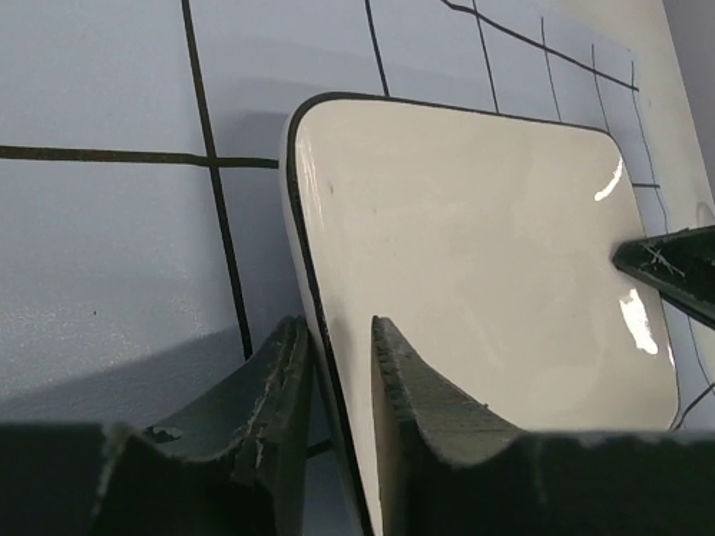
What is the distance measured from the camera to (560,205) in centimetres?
27.5

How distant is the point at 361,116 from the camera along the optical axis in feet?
0.561

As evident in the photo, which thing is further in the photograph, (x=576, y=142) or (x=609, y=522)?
(x=576, y=142)

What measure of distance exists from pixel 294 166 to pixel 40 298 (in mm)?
62

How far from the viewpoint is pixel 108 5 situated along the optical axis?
134 mm

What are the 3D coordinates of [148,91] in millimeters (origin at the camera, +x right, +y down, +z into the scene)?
(-52, -44, 138)

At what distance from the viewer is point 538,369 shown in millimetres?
237

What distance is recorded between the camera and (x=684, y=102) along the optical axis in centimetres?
59.8

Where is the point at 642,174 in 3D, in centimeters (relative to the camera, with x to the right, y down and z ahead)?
(21.9, -7.2, 43.3)

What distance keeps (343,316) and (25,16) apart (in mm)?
104

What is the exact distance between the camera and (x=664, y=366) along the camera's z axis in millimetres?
307

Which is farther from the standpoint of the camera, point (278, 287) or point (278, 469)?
point (278, 287)

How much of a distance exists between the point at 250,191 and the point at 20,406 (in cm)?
7.7

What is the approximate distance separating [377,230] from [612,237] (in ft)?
0.613

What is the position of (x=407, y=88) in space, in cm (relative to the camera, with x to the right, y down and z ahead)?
(2.0, -7.1, 22.1)

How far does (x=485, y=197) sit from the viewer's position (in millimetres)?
227

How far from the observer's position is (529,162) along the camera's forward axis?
10.10 inches

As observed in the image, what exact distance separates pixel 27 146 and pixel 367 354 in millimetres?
100

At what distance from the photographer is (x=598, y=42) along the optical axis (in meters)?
0.410

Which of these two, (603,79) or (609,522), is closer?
(609,522)

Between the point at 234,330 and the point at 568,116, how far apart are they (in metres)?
0.276

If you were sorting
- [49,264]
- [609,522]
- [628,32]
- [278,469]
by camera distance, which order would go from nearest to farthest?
[609,522]
[278,469]
[49,264]
[628,32]

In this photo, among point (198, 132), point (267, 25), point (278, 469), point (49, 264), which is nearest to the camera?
point (278, 469)
